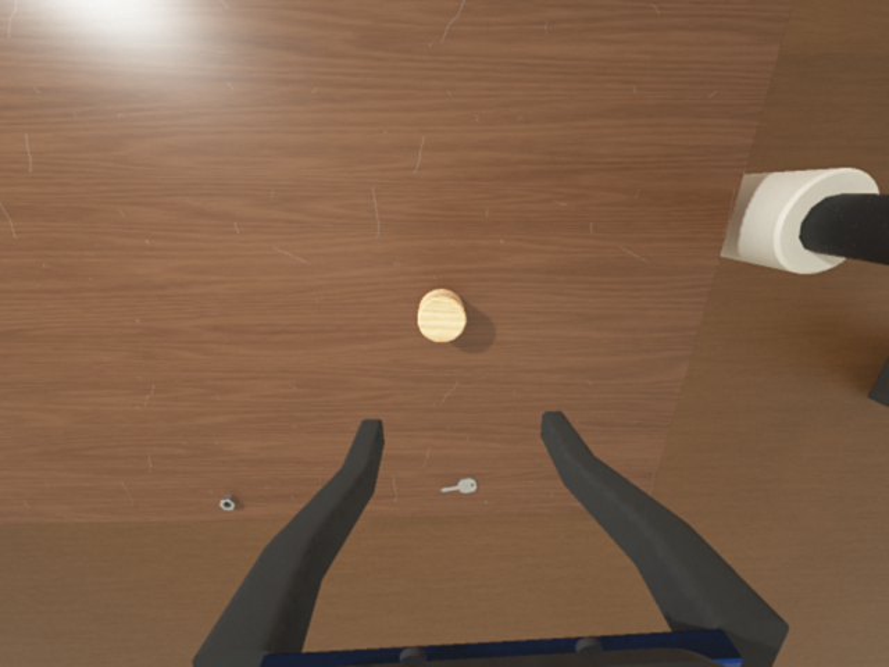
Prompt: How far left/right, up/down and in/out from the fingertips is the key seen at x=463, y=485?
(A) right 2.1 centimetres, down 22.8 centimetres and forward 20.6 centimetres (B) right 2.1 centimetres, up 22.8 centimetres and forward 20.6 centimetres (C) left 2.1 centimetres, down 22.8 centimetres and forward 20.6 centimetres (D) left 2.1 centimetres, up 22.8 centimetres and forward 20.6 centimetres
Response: (A) right 2.1 centimetres, down 22.8 centimetres and forward 20.6 centimetres

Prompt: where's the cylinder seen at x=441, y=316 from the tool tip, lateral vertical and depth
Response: left 0.6 centimetres, up 0.1 centimetres and forward 17.2 centimetres

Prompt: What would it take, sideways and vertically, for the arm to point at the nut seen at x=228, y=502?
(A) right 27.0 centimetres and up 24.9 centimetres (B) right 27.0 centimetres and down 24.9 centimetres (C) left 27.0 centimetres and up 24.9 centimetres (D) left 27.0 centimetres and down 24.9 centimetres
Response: (D) left 27.0 centimetres and down 24.9 centimetres

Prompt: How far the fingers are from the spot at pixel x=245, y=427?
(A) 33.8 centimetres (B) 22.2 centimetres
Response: (A) 33.8 centimetres

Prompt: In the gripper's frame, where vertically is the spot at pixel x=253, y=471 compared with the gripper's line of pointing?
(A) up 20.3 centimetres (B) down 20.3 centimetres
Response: (B) down 20.3 centimetres

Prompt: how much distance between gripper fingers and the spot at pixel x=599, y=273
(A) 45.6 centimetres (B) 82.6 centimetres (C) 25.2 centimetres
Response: (C) 25.2 centimetres

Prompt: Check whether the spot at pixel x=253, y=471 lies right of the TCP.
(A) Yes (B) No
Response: (B) No

